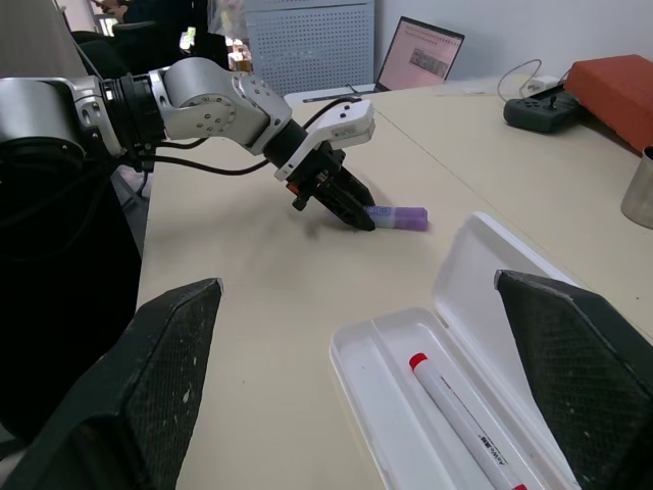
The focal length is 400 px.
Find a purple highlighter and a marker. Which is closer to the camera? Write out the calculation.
Purple highlighter: pixel (400, 218), depth ~ 44.0 cm
Marker: pixel (491, 459), depth ~ 24.0 cm
Compare the depths: 24.0 < 44.0
Closer to the camera: marker
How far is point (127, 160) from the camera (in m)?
0.362
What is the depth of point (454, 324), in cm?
31.9
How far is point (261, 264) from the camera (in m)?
0.401
